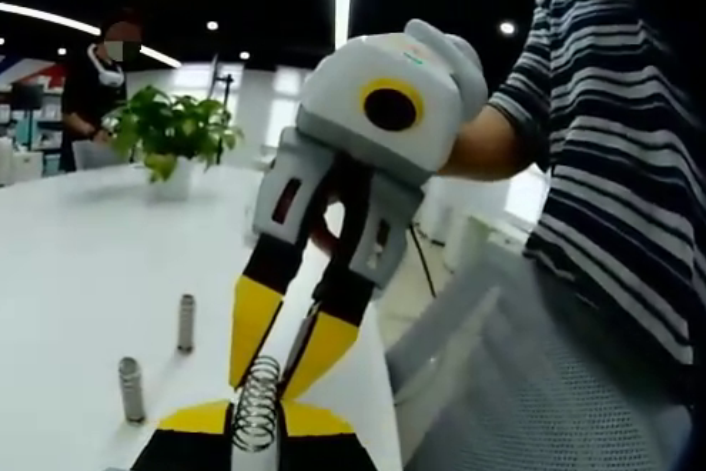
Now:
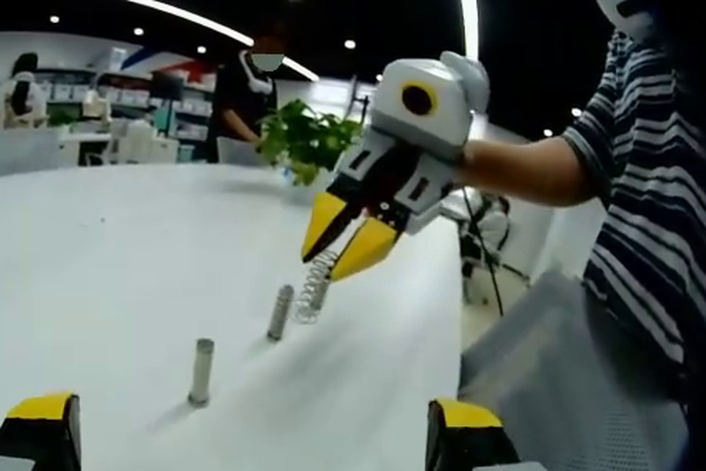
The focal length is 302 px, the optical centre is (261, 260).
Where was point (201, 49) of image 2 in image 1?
[62, 50]
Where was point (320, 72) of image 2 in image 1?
[182, 58]
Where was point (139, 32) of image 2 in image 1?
[0, 41]
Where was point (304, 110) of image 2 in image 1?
[156, 96]
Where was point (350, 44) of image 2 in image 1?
[212, 26]
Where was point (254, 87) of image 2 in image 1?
[105, 80]
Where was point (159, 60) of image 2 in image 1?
[20, 69]
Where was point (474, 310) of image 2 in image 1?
hidden
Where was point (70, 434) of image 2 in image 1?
on the gripper
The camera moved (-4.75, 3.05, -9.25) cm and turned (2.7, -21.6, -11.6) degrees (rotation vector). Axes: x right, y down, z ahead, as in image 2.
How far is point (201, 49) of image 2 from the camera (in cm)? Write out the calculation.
Same point in image 1: (62, 50)
Lens distortion: too large to triangulate
Depth ≈ 442.9 cm
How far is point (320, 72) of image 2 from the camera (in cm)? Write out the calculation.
Same point in image 1: (182, 58)
Lens distortion: too large to triangulate
Depth ≈ 445.3 cm
